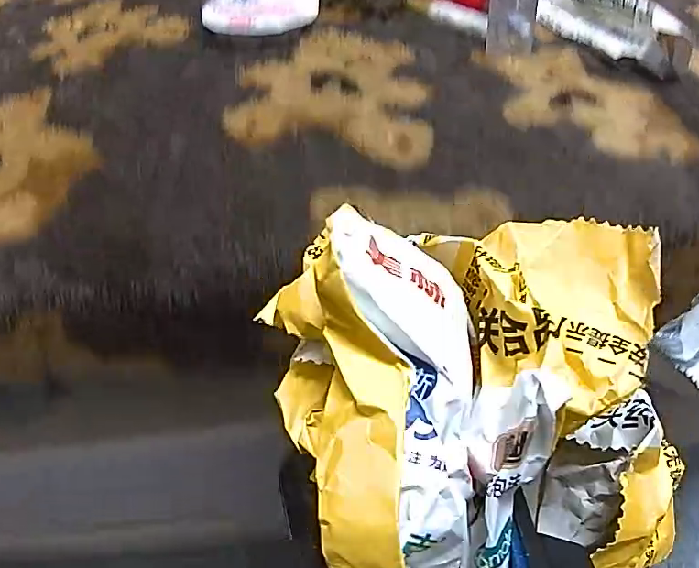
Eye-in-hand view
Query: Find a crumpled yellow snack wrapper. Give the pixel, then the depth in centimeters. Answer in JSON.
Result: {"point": [490, 371], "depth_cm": 9}
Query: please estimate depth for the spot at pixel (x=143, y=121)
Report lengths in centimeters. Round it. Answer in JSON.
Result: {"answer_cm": 25}
